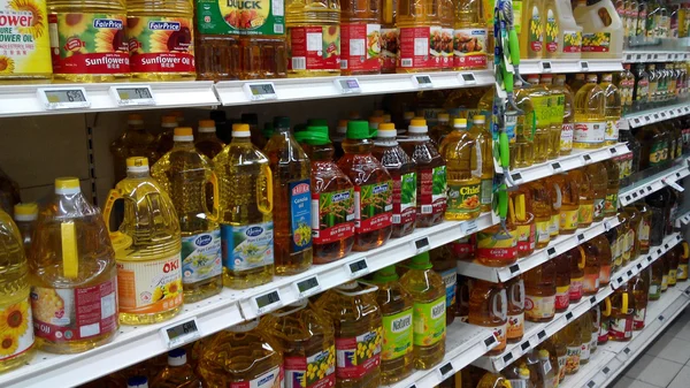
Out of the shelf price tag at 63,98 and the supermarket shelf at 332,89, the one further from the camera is the supermarket shelf.
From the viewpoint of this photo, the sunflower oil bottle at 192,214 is 170cm away.
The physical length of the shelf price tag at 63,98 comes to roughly 8cm.
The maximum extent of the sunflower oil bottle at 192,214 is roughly 31cm.
